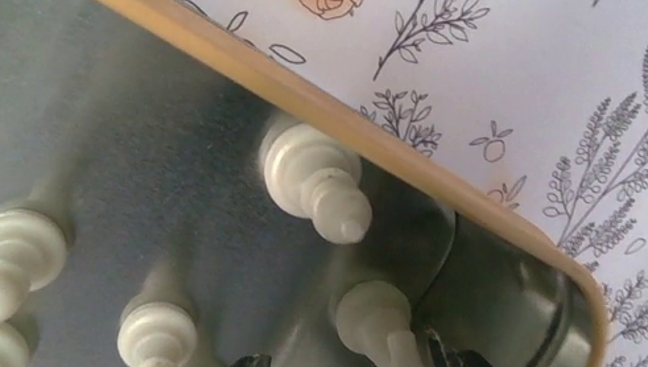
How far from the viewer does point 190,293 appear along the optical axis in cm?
12.3

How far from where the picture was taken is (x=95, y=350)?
0.122 meters

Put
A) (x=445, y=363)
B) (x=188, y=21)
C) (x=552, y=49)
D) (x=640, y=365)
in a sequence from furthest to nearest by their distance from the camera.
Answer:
(x=640, y=365)
(x=552, y=49)
(x=445, y=363)
(x=188, y=21)

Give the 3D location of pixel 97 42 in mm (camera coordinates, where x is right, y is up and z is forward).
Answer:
(-40, 25, 103)

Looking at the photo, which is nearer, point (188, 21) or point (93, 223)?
point (188, 21)

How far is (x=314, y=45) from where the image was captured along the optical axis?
0.385ft

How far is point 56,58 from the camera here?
0.102 metres

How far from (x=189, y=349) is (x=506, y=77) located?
9.3 cm

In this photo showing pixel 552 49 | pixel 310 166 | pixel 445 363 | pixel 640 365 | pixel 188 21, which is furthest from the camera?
pixel 640 365

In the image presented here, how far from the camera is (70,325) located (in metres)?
0.119

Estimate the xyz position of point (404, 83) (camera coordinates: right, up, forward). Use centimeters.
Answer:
(1.8, 2.2, 12.5)

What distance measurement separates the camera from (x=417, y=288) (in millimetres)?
136

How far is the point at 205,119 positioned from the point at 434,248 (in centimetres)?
6.1

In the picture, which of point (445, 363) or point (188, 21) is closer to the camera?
point (188, 21)

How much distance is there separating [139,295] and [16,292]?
0.094 feet

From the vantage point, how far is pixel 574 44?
0.132m

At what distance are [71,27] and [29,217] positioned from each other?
36mm

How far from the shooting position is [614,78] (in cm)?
13.7

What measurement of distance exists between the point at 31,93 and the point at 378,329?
82mm

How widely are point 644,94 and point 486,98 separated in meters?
0.046

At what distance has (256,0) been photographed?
112 mm

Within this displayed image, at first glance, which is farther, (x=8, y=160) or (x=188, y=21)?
(x=8, y=160)

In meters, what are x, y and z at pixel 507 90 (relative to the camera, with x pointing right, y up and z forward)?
(0.043, 0.022, 0.131)
